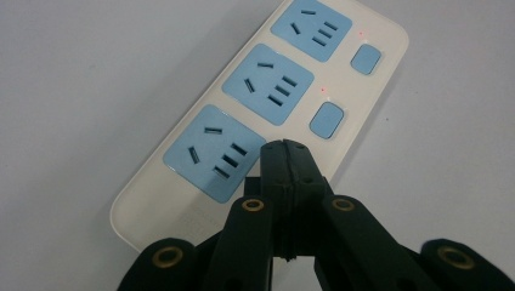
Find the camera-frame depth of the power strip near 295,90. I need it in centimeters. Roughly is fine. The depth is 13 centimeters.
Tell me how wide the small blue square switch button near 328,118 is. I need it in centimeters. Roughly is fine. Around 1 centimeter across.
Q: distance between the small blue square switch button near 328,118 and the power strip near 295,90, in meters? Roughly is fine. It's about 0.02 meters.
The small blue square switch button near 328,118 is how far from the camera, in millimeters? Around 126 millimeters.
